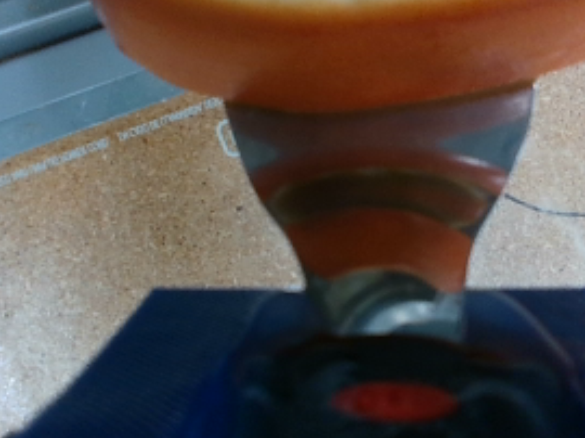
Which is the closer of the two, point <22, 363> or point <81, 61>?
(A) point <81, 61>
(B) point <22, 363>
A
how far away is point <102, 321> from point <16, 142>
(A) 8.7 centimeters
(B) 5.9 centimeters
A
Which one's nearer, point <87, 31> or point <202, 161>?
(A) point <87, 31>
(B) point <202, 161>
A
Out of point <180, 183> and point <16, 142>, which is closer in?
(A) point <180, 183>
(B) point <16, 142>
B
